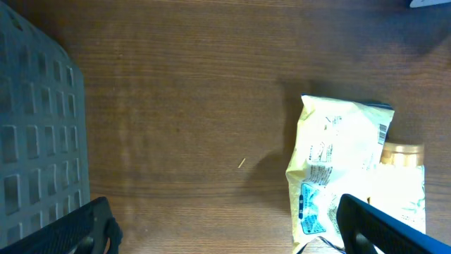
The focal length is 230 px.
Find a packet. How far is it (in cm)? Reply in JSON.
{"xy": [342, 125], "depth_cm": 29.2}
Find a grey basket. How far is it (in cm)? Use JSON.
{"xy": [44, 182], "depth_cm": 21.6}
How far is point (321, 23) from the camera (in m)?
0.324
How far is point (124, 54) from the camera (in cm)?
31.5
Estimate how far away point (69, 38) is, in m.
0.313
